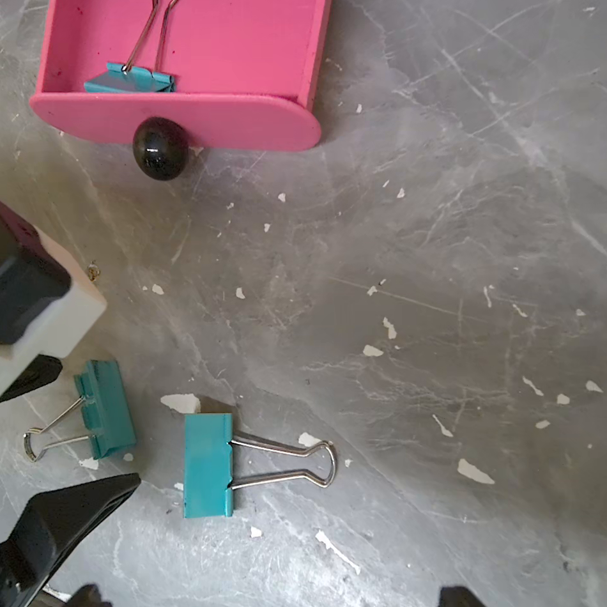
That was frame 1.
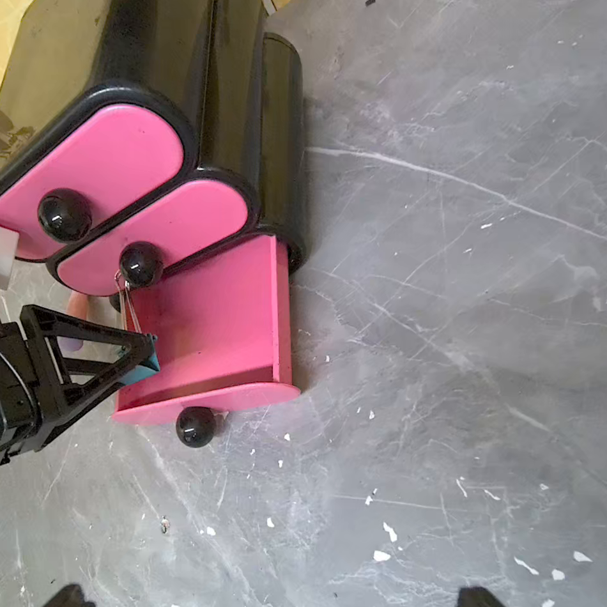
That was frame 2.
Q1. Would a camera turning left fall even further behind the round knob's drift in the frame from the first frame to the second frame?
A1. No

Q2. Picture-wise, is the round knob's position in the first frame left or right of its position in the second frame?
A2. Right

